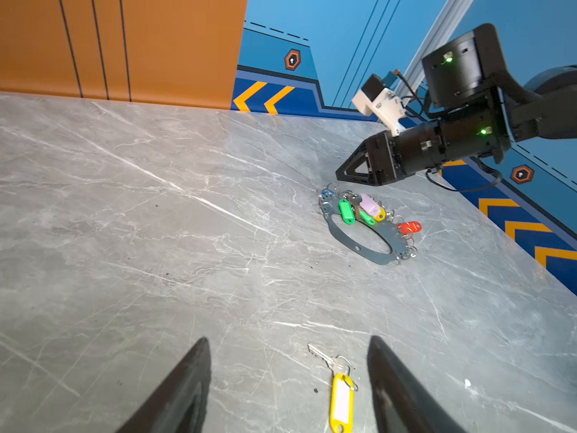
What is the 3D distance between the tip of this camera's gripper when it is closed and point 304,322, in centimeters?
19.6

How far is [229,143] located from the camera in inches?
17.83

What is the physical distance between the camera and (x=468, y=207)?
0.638m

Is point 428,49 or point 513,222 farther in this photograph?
point 428,49

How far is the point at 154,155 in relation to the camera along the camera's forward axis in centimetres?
36.7

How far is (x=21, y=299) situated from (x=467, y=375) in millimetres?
478

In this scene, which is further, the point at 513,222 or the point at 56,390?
the point at 513,222

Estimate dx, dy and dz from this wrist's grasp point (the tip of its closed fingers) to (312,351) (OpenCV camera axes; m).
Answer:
(0.026, 0.086, 0.166)

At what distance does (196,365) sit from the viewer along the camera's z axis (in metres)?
0.080

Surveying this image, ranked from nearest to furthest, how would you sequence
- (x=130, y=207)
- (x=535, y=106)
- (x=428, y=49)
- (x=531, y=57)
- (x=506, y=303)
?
(x=535, y=106)
(x=130, y=207)
(x=506, y=303)
(x=531, y=57)
(x=428, y=49)

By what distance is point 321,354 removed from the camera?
262 mm

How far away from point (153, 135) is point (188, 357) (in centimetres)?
40.1

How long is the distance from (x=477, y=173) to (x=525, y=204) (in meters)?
0.132

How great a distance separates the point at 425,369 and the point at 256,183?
13.10 inches

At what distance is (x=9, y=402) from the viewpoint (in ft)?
0.557

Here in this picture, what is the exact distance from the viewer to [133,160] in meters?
0.347

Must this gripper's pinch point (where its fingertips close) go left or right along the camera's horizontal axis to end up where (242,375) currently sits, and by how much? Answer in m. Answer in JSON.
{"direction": "left", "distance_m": 0.042}

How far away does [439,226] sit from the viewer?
20.57 inches

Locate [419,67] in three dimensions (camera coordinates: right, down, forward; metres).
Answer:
(0.413, -0.440, 0.754)

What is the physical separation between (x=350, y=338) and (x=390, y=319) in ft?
0.234

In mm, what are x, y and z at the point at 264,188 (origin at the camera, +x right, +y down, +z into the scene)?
(-40, -43, 405)

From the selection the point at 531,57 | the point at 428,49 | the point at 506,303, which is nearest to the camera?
the point at 506,303

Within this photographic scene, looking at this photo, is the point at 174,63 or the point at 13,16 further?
the point at 174,63

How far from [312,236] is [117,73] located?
1.429ft

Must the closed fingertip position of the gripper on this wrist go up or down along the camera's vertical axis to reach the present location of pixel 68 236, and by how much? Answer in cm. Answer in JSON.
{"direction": "up", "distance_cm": 3.0}

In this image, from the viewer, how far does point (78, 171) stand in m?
0.305

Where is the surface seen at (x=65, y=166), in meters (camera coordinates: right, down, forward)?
(-0.279, -0.058, 0.303)
